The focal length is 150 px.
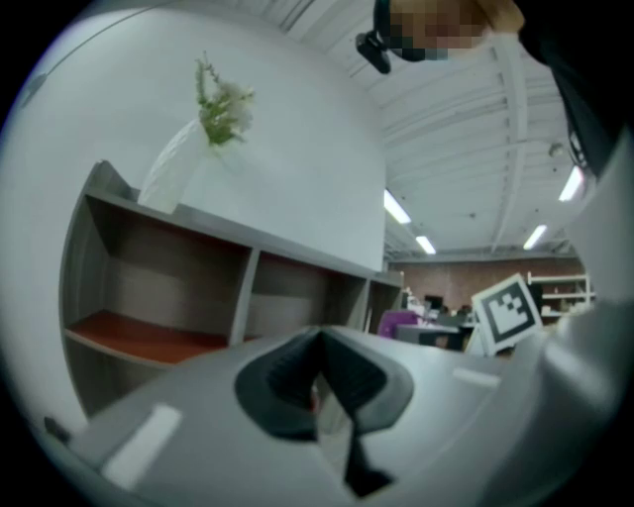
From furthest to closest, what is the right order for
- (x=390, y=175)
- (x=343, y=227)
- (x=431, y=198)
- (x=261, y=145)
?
(x=431, y=198), (x=390, y=175), (x=343, y=227), (x=261, y=145)

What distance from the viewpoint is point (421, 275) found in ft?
16.960

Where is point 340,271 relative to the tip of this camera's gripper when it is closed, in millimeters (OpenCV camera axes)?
(46, -8, 246)

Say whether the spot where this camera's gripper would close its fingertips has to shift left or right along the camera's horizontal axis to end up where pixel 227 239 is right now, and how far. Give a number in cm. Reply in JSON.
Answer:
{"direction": "left", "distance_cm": 14.4}

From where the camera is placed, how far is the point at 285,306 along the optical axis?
15.69 inches

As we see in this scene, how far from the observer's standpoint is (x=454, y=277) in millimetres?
4248

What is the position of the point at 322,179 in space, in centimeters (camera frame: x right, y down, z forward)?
(1.6, -26.7, 51.0)

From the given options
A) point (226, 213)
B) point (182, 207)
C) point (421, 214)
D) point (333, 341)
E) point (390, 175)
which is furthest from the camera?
point (421, 214)

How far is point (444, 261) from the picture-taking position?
15.083 ft

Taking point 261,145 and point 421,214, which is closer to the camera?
point 261,145

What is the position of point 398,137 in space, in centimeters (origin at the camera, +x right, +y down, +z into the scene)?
(93.1, -134.3, 134.2)

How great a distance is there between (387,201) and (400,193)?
2.387ft

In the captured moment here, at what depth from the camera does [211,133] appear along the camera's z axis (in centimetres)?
20.4

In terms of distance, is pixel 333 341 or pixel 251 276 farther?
pixel 251 276

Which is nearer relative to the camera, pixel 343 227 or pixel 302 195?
pixel 302 195

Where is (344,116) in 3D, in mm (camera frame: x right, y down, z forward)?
(144, -755, 645)

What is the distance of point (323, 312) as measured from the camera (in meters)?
0.475

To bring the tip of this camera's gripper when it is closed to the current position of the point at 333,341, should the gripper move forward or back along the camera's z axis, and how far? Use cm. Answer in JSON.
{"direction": "back", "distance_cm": 1.9}

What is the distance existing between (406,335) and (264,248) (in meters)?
0.252

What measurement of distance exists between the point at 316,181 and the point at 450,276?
6.278 m

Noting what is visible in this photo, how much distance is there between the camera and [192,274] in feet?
0.862

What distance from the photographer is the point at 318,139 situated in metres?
0.511

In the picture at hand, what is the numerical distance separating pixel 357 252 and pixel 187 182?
57.7 cm

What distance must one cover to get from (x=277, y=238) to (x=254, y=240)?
0.066 metres

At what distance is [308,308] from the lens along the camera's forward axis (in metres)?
0.442

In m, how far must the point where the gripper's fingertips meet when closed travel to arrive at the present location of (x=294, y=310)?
0.333

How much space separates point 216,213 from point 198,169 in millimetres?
121
